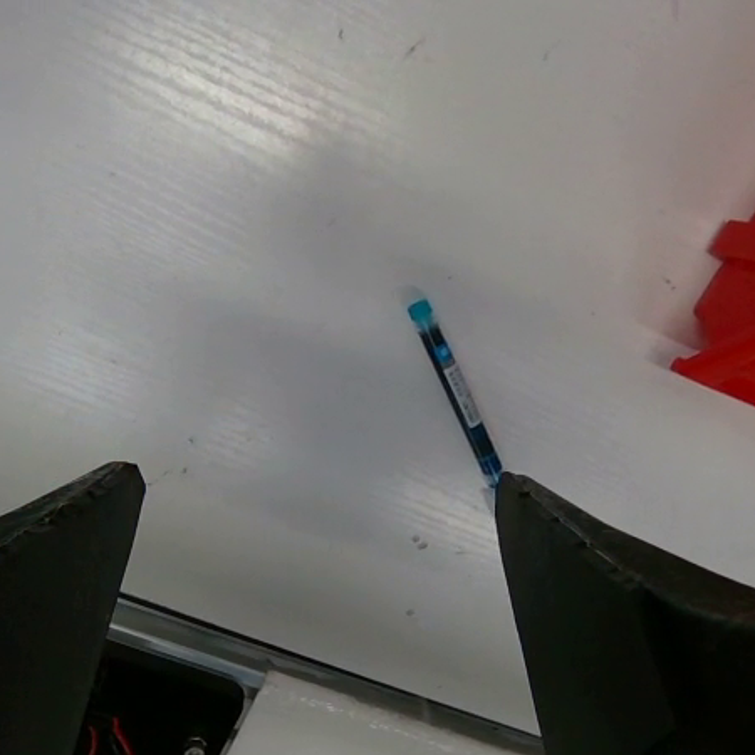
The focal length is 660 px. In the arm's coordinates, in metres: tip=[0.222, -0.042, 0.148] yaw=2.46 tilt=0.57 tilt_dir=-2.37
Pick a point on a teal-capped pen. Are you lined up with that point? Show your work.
Teal-capped pen: at (455, 395)
Where the gripper would land: (304, 347)
Error right in the picture: about 0.065 m
Error up in the picture: about -0.021 m
Picture right, in the arm's axes = (cos(yaw), sin(yaw)) = (cos(2.46), sin(2.46)) = (-0.777, 0.630)
Picture up, in the arm's axes = (-sin(yaw), cos(yaw)) = (-0.630, -0.777)
Move = error right * picture right + error up * picture up = 0.065 * (-0.777, 0.630) + (-0.021) * (-0.630, -0.777) = (-0.037, 0.057) m
New position = tip + move = (0.222, -0.042) + (-0.037, 0.057) = (0.185, 0.015) m
Length of the move = sqrt((-0.037)^2 + 0.057^2) = 0.068 m
Lined up (within 0.02 m)? 0.068 >= 0.02, so no
